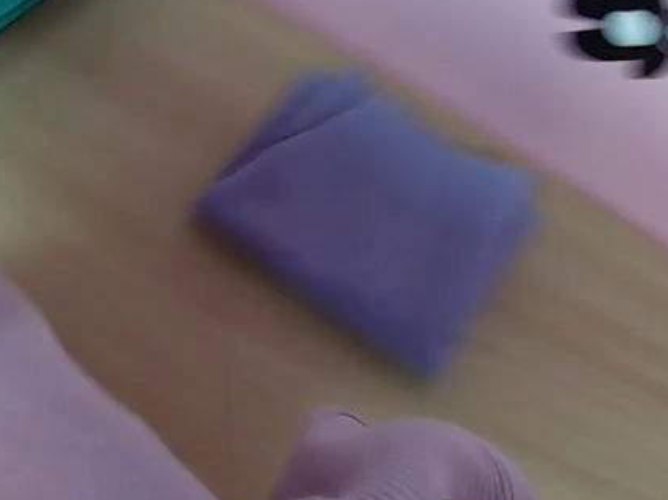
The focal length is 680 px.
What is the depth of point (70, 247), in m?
0.442
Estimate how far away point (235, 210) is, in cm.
48.1
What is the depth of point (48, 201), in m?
0.452
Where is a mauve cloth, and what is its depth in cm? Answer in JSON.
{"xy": [392, 226], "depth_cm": 52.1}
